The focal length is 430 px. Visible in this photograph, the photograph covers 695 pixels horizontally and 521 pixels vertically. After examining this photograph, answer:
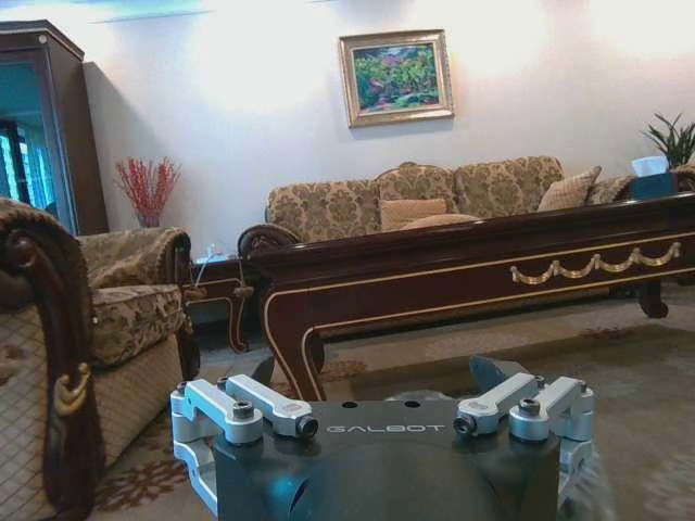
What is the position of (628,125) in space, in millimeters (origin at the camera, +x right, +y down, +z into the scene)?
(2177, -1104, 3313)

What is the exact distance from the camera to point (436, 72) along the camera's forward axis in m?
3.174

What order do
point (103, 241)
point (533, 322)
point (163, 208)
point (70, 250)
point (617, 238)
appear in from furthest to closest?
1. point (163, 208)
2. point (533, 322)
3. point (103, 241)
4. point (617, 238)
5. point (70, 250)

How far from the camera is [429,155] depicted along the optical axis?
10.481 ft

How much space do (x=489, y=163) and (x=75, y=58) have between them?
114.54 inches

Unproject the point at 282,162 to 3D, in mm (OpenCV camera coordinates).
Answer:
(-484, -757, 3102)

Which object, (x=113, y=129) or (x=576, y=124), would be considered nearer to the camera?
(x=113, y=129)

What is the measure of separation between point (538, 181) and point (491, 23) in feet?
4.317

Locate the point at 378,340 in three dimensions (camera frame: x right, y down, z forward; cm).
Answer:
(14.7, 37.6, 218.0)

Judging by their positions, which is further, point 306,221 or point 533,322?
point 306,221

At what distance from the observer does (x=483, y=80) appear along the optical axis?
10.551ft

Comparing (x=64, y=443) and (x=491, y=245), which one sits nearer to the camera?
(x=64, y=443)

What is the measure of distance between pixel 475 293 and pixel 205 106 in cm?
269.6

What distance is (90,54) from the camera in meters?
2.978

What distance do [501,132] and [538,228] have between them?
2.482m

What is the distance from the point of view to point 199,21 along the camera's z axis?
303.6 cm

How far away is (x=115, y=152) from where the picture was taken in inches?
118.12

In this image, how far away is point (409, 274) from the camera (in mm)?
1025

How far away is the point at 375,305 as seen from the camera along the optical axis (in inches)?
40.33

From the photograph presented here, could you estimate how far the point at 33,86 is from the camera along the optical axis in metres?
2.595

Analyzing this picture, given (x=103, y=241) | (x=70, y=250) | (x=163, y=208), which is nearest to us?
(x=70, y=250)

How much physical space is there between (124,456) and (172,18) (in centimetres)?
301.4

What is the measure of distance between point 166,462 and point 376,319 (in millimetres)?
665
